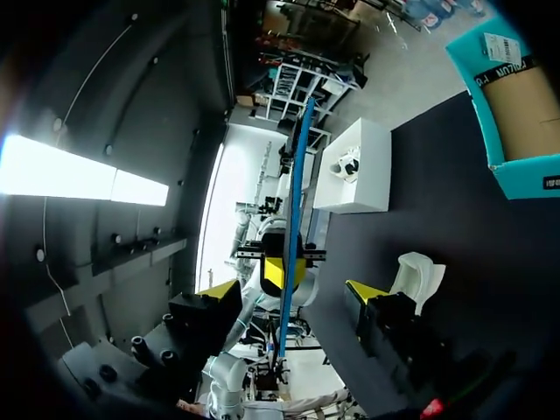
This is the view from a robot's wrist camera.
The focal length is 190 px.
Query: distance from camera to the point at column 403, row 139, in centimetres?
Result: About 50.0 centimetres.
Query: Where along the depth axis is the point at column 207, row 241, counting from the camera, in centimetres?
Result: It's roughly 456.7 centimetres from the lens.
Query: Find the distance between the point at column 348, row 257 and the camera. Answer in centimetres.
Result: Estimated at 73.8 centimetres.
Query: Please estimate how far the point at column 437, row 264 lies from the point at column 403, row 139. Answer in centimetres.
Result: approx 41.7 centimetres
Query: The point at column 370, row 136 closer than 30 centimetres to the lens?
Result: no
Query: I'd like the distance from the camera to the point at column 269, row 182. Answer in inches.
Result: Estimated at 166.4 inches.
